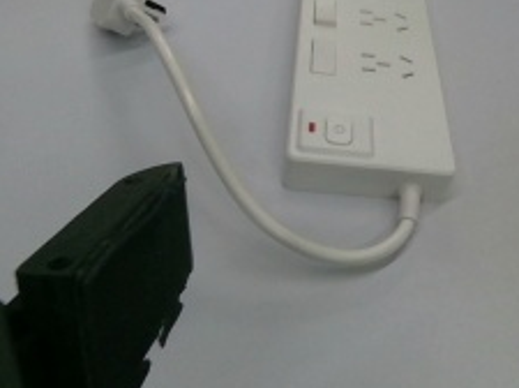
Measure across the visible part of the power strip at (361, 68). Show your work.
Real span ≈ 8.4 cm
Edge pixels: (297, 63), (439, 76)
Span in pixels = √((439 − 297)² + (76 − 63)²) = 143 px
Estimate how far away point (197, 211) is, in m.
0.243
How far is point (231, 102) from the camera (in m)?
0.292
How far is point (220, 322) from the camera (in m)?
0.211
